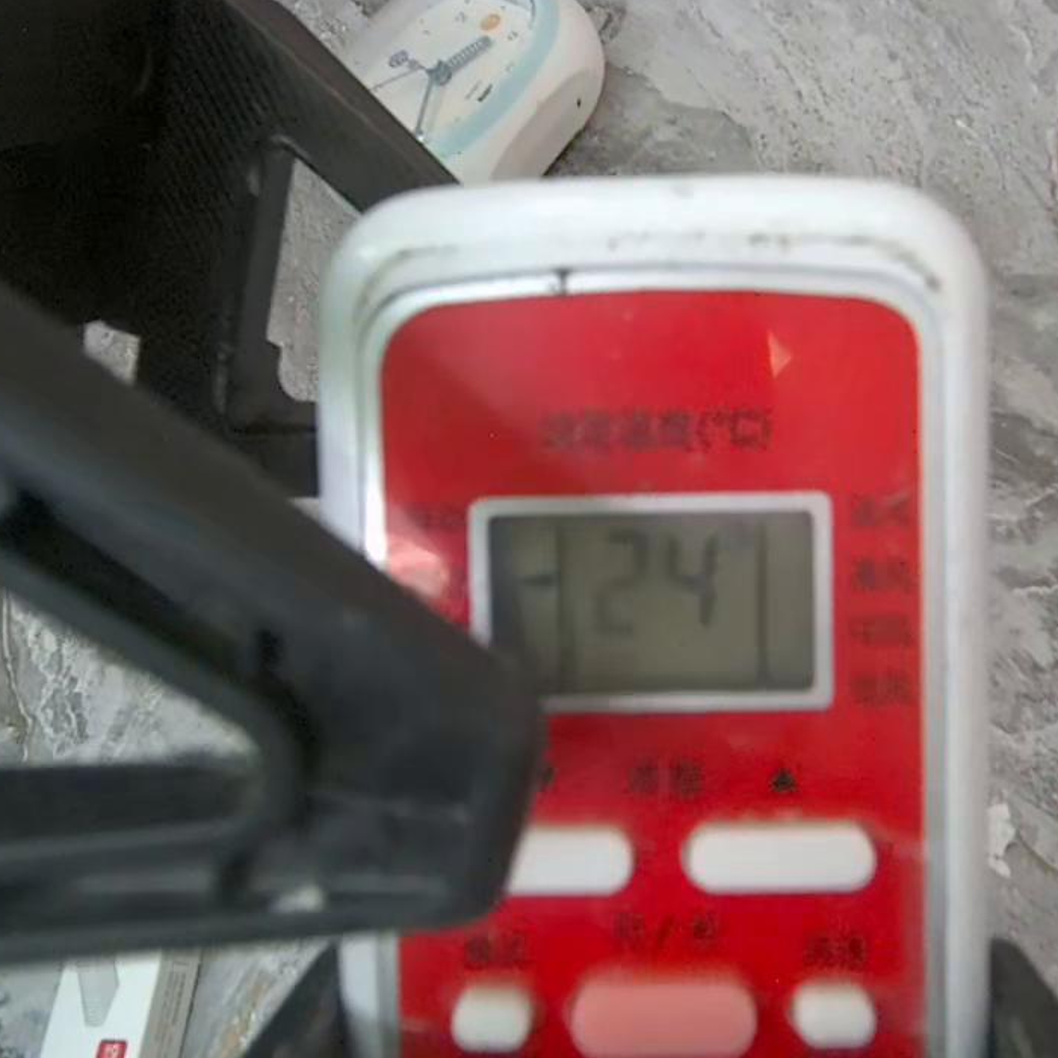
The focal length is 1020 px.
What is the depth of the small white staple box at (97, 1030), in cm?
25.7
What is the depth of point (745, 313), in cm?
7.7
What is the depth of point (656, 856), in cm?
7.9
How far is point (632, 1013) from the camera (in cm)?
7.9
